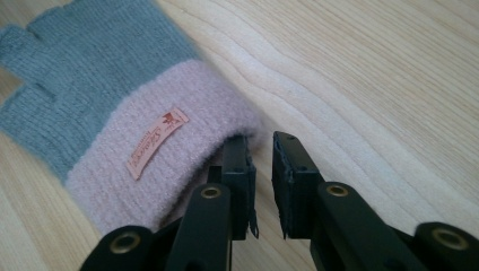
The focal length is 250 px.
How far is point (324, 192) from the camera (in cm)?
6.8
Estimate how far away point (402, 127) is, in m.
0.131
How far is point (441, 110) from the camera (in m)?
0.132
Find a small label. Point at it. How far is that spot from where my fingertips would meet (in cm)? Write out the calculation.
Where the fingertips would meet: at (258, 149), depth ≈ 11.2 cm
Small label: at (173, 120), depth ≈ 10.1 cm
Forward = object depth − fingertip depth = 10.1 − 11.2 = -1.1 cm
Right of the fingertips ≈ -3.6 cm
Down from the fingertips ≈ -1.3 cm
Straight-line distance = √(forward² + right² + down²) = √((-1.1)² + (-3.6)² + (-1.3)²) = 4.0 cm
